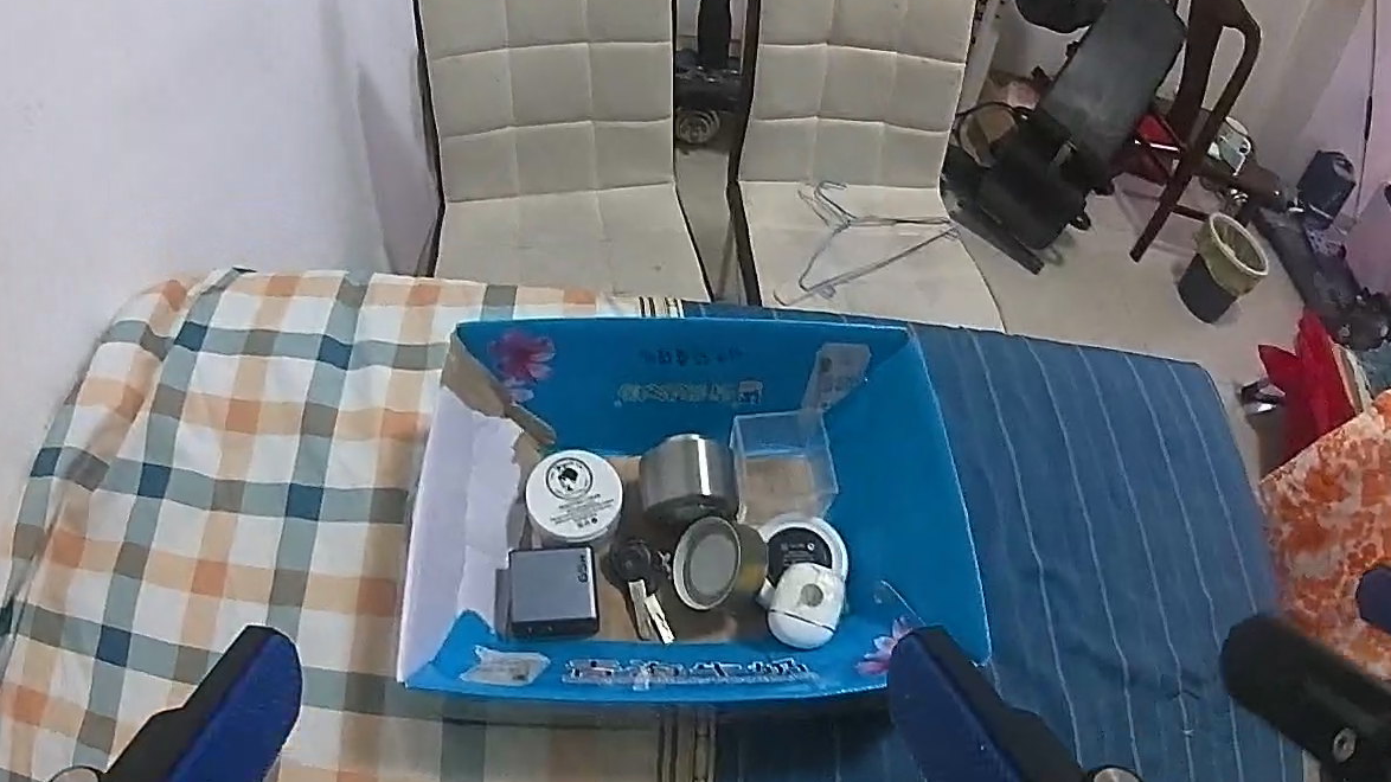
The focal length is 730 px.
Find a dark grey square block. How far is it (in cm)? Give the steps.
Pixel: (551, 591)
Edge pixels: (549, 549), (553, 637)
Size in pixels = √((553 - 549)² + (637 - 549)²) = 88 px
True size ≈ 5.8 cm
Depth = focal length · true size / size in pixels = 730 · 5.8 / 88 = 48.1 cm
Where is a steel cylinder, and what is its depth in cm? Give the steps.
Pixel: (684, 473)
Edge pixels: (639, 485), (734, 471)
Size in pixels = √((734 - 639)² + (485 - 471)²) = 96 px
True size ≈ 6.5 cm
Depth = focal length · true size / size in pixels = 730 · 6.5 / 96 = 49.4 cm
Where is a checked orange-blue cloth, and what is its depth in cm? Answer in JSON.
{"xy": [207, 514], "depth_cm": 52.2}
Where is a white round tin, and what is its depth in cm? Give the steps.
Pixel: (575, 497)
Edge pixels: (525, 497), (622, 497)
Size in pixels = 622 - 525 = 97 px
True size ≈ 6.5 cm
Depth = focal length · true size / size in pixels = 730 · 6.5 / 97 = 48.9 cm
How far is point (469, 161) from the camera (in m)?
1.120
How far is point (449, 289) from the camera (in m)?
0.651
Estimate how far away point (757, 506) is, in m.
0.516
